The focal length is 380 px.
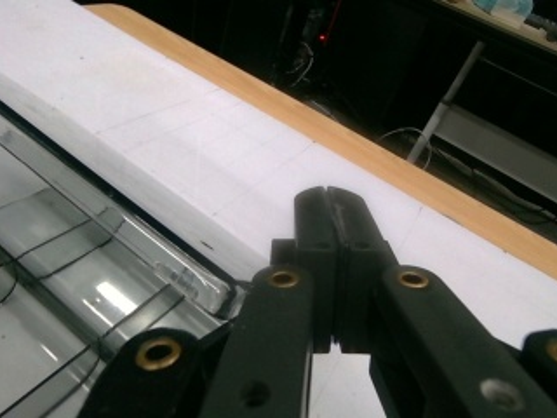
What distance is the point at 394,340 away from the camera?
0.067m

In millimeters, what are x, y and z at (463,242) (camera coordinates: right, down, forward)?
(158, 29, 315)

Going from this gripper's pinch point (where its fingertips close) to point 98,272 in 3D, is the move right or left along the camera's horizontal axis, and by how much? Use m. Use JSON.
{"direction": "left", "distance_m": 0.112}

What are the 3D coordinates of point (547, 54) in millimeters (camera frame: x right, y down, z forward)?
(596, -342, 806)

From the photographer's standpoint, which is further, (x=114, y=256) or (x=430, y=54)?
(x=430, y=54)

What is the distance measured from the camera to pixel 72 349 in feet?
0.583

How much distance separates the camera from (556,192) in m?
1.381

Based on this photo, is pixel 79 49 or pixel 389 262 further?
pixel 79 49

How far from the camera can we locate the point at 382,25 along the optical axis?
60.14 inches

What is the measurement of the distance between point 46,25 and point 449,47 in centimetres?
135.7

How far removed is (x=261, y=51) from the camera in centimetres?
150.9

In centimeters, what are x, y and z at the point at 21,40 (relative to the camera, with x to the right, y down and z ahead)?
(-24.6, -16.2, 37.2)

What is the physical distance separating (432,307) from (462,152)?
1.700 m

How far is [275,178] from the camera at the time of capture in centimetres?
31.5

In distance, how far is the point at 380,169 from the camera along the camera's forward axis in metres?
0.405

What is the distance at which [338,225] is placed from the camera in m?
0.090

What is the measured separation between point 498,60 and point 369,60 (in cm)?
51.2

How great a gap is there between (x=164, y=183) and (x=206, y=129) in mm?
86

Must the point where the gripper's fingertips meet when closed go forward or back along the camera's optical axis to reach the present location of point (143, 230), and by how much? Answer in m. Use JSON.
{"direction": "forward", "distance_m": 0.106}

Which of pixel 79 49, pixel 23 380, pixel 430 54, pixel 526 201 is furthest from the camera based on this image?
pixel 526 201

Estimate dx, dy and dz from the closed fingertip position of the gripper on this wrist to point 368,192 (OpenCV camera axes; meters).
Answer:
(0.066, -0.021, 0.222)

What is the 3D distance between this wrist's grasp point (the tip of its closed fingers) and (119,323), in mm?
132

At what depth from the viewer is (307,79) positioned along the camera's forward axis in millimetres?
1879

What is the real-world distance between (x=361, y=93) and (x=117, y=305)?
5.444 feet

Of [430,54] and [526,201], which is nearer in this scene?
[430,54]

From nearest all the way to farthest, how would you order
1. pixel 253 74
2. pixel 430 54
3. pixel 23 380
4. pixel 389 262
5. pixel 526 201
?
pixel 389 262, pixel 23 380, pixel 430 54, pixel 253 74, pixel 526 201

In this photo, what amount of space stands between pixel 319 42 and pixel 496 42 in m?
1.117
